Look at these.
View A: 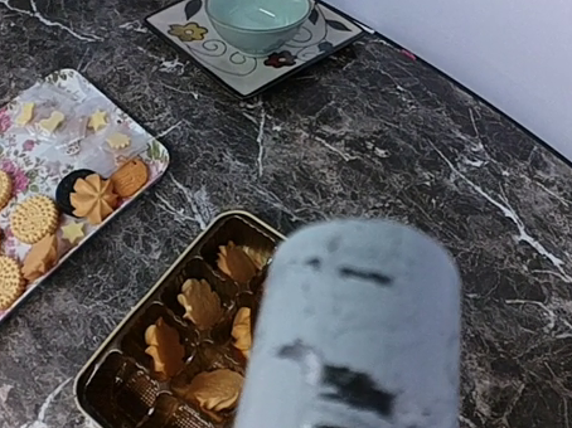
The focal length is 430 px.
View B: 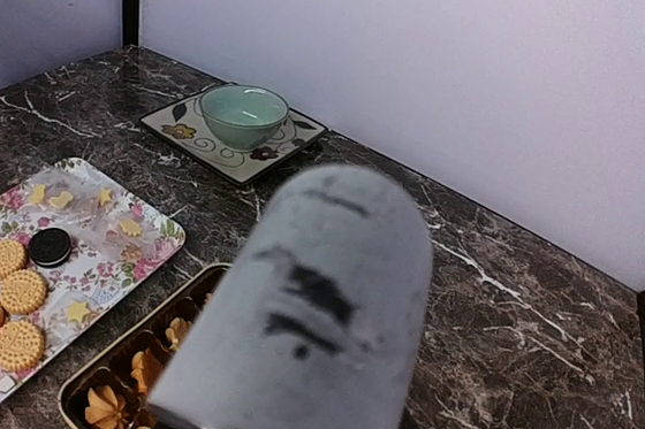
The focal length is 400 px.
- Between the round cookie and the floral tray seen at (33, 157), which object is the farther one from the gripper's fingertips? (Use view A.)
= floral tray
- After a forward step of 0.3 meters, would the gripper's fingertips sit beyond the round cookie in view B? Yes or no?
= Yes.
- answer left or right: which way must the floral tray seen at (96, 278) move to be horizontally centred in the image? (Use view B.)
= right
